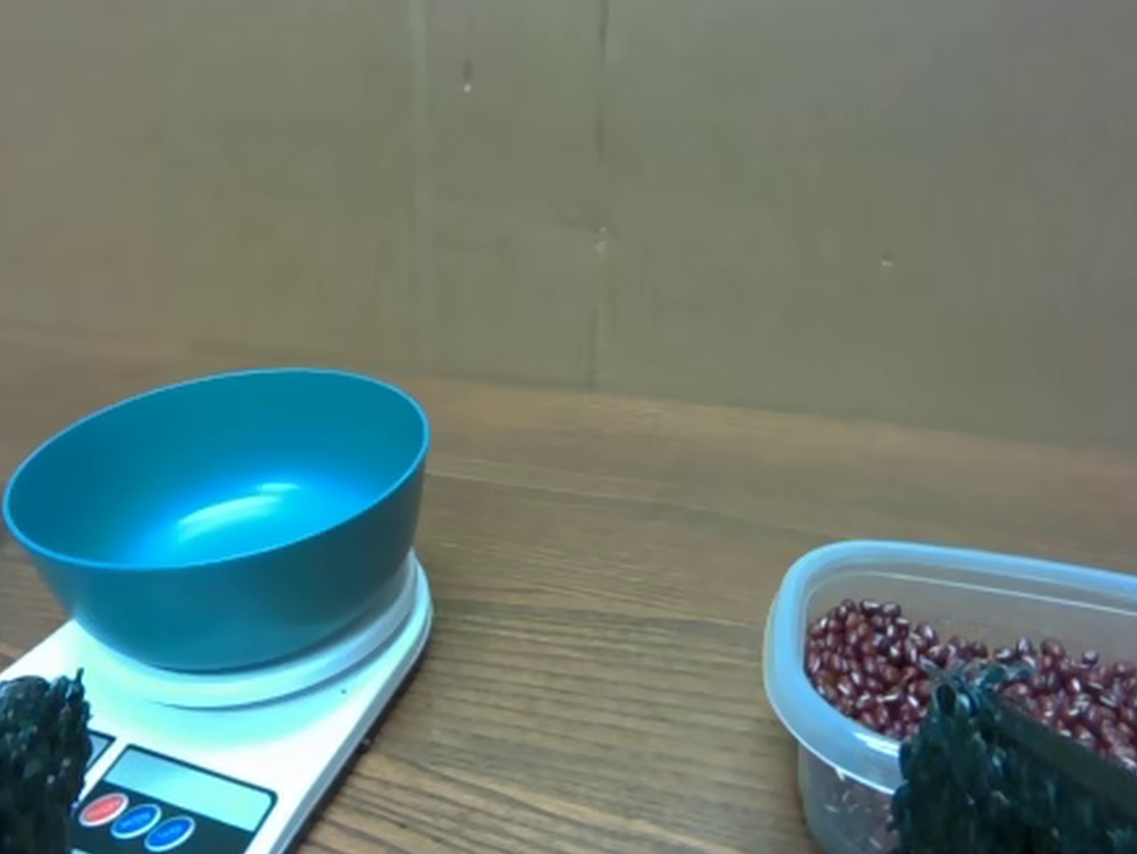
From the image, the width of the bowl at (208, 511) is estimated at 136 mm.
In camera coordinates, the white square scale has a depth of 307 mm.
